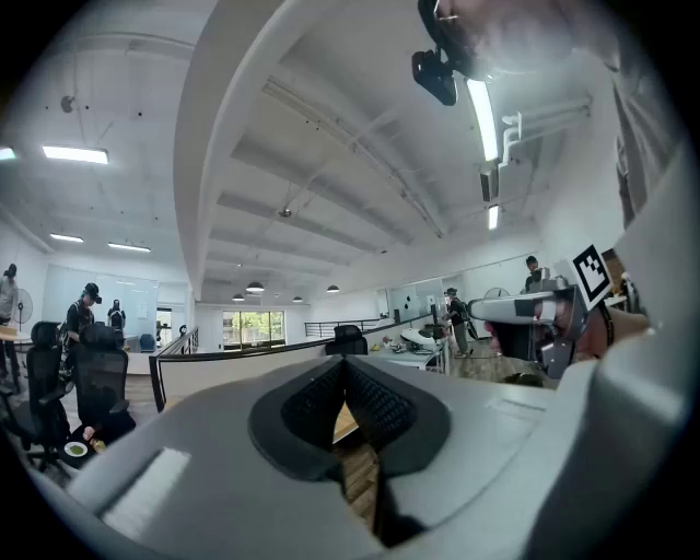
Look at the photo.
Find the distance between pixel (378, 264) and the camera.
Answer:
about 22.0 ft
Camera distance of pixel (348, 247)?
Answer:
about 20.4 ft
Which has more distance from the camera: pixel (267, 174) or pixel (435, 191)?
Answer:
pixel (435, 191)
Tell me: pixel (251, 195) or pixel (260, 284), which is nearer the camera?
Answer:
pixel (251, 195)
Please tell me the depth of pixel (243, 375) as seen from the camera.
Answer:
about 3.3 ft
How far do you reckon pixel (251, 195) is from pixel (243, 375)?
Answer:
about 11.3 ft
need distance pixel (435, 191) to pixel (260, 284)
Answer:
about 17.0 ft
